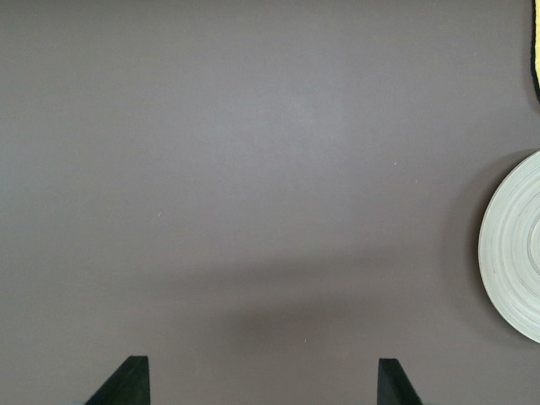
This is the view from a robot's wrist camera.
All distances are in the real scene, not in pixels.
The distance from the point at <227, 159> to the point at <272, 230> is 11.9 centimeters.
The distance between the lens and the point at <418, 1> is 53.3 centimeters.
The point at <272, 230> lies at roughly 55.5 centimeters from the camera.
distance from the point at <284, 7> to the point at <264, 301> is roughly 41.4 centimeters
